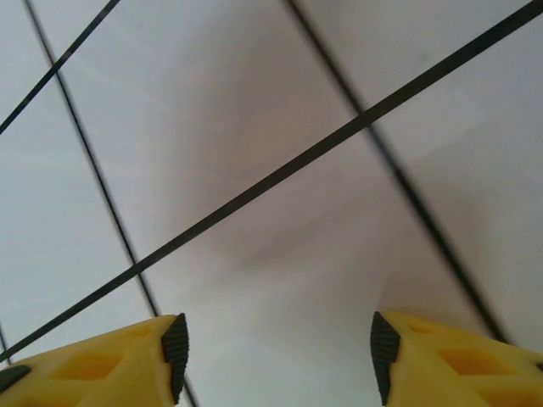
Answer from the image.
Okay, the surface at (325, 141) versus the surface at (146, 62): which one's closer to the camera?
surface at (325, 141)

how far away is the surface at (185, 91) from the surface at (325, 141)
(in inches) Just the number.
2.2

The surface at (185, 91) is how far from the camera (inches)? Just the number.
4.8

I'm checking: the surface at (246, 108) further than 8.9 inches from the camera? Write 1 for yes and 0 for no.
0

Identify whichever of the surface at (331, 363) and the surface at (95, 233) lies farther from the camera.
surface at (95, 233)

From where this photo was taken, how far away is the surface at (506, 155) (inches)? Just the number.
3.3

